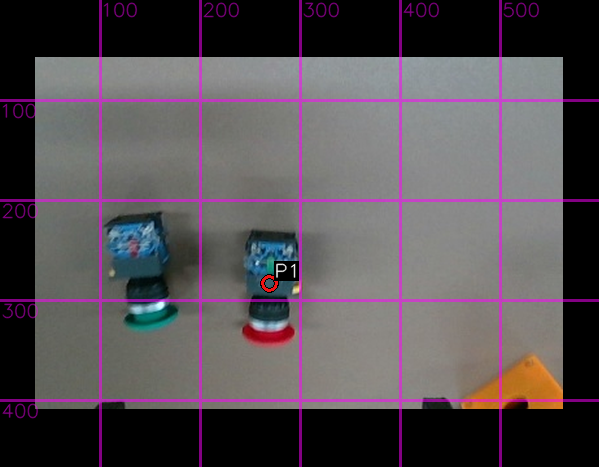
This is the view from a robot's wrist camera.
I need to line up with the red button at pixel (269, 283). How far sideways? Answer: Close to 1.4 cm left.
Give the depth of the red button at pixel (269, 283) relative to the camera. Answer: About 34.4 cm.
